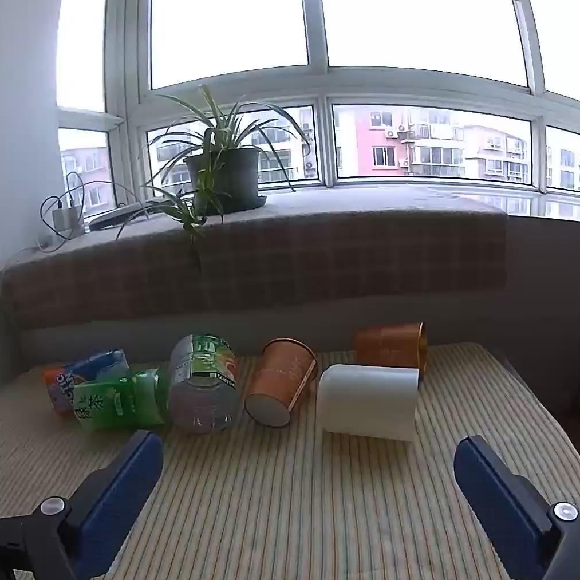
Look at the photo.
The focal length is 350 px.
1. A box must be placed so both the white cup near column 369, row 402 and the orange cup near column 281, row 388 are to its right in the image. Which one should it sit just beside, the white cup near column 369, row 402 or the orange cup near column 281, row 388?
The orange cup.
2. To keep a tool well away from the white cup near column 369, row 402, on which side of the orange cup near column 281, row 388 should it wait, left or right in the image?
Left.
